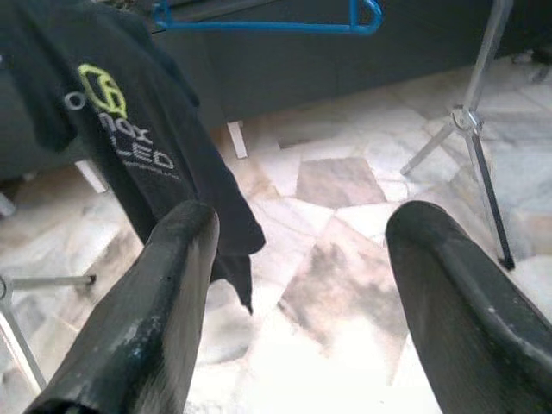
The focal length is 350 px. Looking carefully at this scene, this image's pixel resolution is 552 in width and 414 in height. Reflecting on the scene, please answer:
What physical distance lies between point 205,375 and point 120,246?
1.808ft

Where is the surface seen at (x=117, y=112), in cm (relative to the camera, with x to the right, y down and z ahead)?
(-19.9, -11.6, 43.5)

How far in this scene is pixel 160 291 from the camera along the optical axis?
2.38 inches

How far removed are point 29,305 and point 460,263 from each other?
4.057 feet

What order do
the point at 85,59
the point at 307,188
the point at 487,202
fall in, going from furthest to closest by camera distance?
the point at 307,188 > the point at 487,202 > the point at 85,59

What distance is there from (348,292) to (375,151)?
0.57 meters

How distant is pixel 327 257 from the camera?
92.6cm

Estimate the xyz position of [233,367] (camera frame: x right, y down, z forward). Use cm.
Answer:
(-9.6, 35.6, 76.5)

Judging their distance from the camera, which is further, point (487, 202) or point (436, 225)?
point (487, 202)

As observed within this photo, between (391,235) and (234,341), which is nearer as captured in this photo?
(391,235)

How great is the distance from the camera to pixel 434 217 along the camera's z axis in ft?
0.28

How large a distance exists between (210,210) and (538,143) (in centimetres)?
130.4

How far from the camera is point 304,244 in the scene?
97.3 cm

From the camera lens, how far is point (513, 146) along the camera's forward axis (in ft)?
3.60

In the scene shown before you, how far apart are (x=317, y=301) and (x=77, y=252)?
815 millimetres

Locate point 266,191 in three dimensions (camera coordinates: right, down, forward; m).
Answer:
(-0.035, -0.047, 1.171)

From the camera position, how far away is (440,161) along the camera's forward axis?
1110mm

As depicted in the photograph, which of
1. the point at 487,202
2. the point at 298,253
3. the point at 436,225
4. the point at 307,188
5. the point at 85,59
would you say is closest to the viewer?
the point at 436,225

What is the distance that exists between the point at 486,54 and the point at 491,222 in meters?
0.37

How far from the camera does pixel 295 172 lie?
47.84 inches

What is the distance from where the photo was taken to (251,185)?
1.21 meters

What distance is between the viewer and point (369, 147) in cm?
124.1

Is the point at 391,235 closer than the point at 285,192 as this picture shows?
Yes
